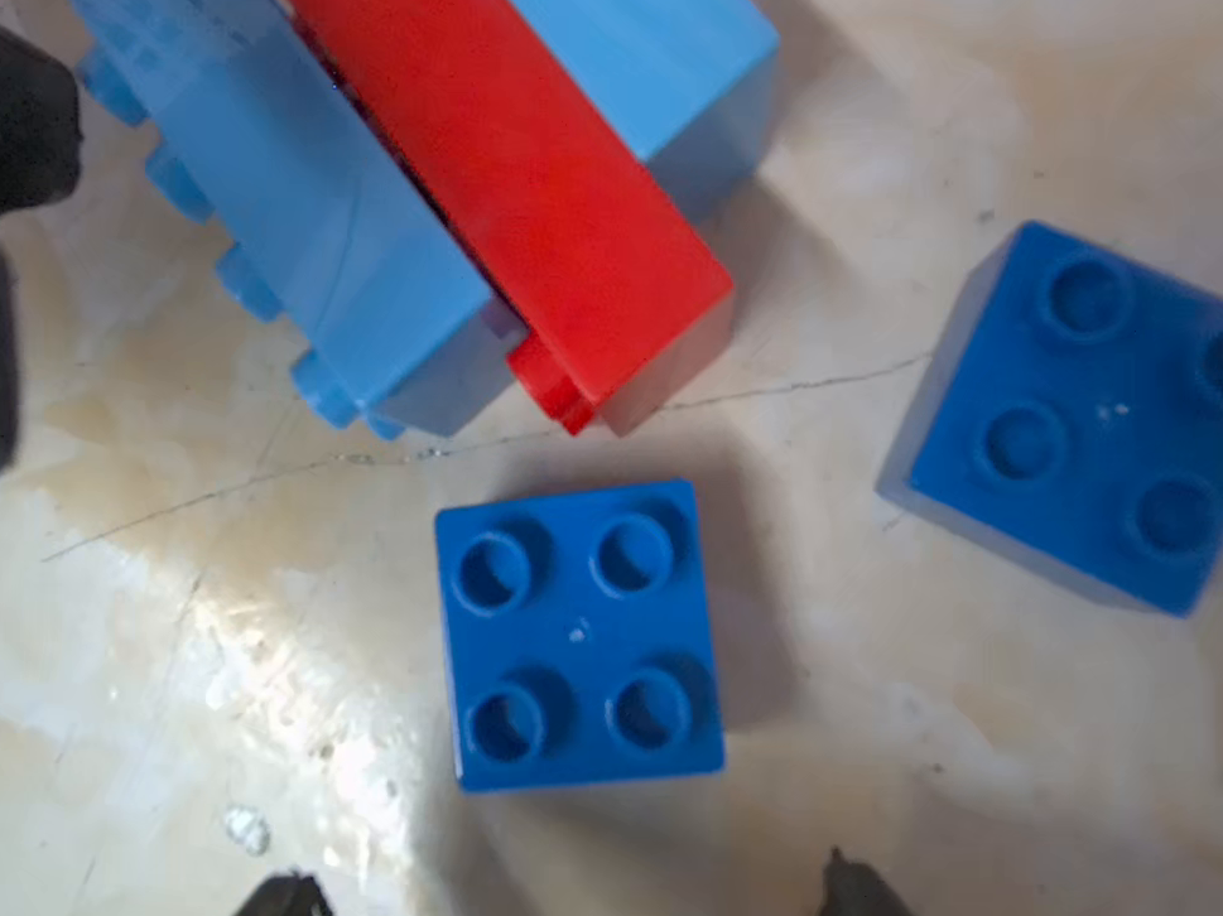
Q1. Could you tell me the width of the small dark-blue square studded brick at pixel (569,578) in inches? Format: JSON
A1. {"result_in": 1.2}

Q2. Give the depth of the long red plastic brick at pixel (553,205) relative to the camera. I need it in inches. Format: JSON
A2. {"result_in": 3.6}

